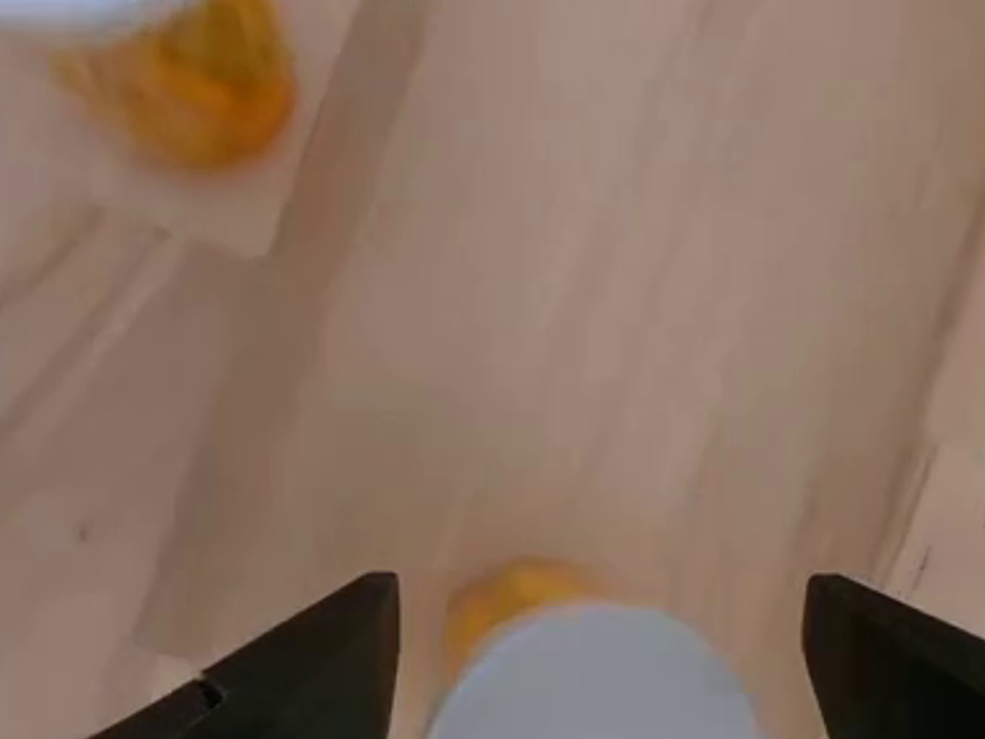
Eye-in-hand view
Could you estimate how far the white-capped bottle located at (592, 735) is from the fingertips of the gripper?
Around 19 mm
